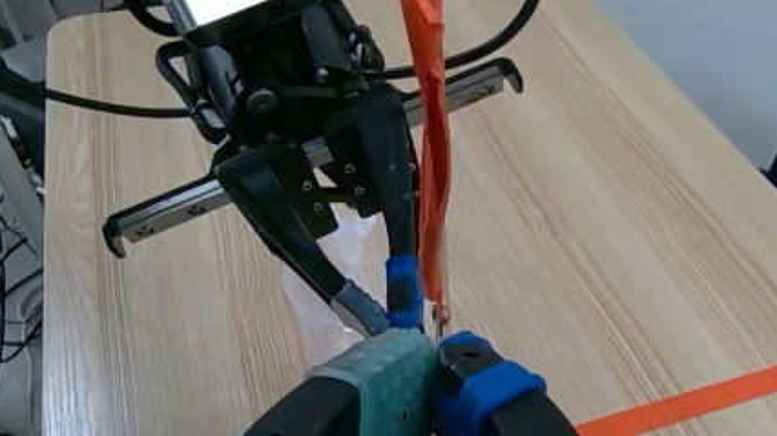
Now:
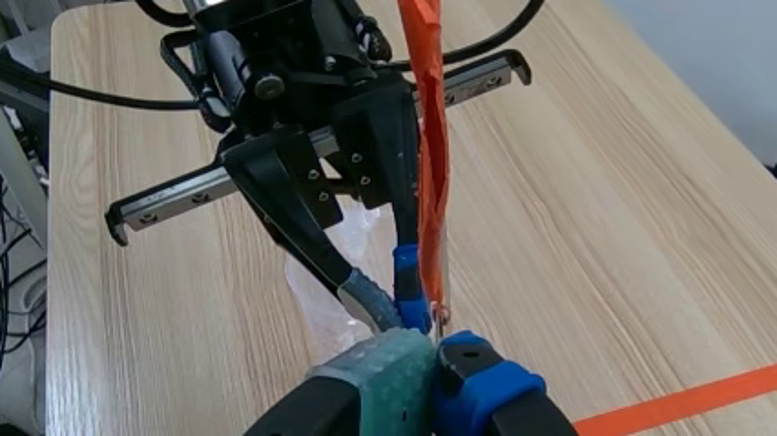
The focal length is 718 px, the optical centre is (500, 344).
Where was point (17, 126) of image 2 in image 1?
[13, 136]
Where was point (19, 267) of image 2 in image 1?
[15, 276]
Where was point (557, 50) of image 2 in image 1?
[551, 56]
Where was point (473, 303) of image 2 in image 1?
[469, 309]
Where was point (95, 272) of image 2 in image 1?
[92, 282]
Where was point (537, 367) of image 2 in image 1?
[536, 369]
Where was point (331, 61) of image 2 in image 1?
[323, 72]
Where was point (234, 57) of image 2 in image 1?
[227, 72]
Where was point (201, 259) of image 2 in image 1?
[197, 268]
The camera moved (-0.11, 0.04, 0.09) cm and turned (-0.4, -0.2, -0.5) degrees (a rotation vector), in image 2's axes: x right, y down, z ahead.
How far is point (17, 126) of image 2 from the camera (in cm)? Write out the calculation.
Match in image 1: (13, 136)
Lens distortion: too large to triangulate
Depth by eye ≈ 115.5 cm
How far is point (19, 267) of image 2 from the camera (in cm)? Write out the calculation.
Match in image 1: (15, 276)
Lens distortion: too large to triangulate
Depth by eye ≈ 134.8 cm
